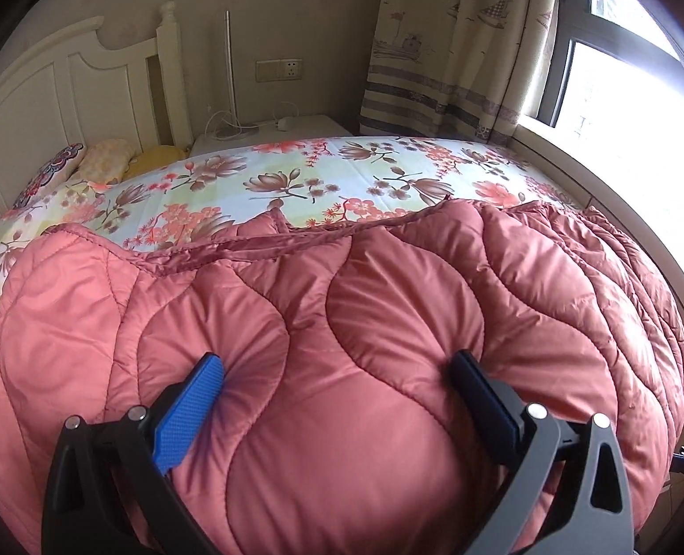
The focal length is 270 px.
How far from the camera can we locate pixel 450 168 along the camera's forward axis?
1.198ft

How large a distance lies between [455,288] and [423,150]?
36.2 cm

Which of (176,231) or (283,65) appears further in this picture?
(283,65)

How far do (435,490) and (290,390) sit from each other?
64mm

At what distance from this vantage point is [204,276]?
0.134 meters

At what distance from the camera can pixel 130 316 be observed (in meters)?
0.112

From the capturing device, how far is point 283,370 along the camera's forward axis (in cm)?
10.1

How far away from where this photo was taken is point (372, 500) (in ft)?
0.211

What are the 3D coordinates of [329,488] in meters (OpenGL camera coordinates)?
(-0.004, -0.067, -0.067)

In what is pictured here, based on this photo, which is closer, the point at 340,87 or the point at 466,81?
the point at 466,81

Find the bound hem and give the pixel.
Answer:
[267,243]

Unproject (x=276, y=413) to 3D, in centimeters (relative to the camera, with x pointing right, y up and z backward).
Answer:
(-2.4, -4.9, -8.9)

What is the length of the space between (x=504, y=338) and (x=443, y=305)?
0.033m

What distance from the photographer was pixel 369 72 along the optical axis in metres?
0.733

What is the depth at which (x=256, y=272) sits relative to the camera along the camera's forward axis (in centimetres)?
13.8

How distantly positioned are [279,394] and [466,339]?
0.082m

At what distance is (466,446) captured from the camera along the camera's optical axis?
0.076 meters

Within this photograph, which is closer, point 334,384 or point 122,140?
point 334,384
